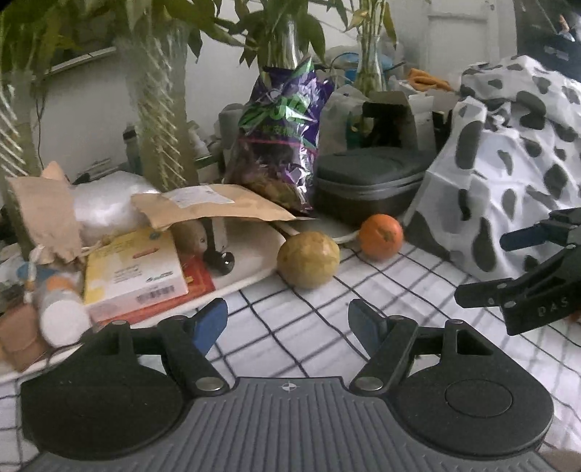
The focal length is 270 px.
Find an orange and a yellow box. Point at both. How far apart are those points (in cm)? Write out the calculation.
Orange: pixel (381, 236), depth: about 27.4 cm
Yellow box: pixel (134, 272), depth: about 23.6 cm
Offset in the image plane: about 25.4 cm
Depth offset = 27.4 - 23.6 = 3.8 cm
Straight-line distance = sqrt(offset in the image plane^2 + depth offset^2) = sqrt(25.4^2 + 3.8^2) = 25.7 cm
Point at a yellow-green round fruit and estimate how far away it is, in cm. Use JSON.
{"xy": [308, 260], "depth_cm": 24.3}
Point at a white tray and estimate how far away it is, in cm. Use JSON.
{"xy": [251, 276], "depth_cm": 26.5}
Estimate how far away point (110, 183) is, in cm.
30.9
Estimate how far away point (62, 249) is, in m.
0.198
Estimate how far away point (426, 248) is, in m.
0.308
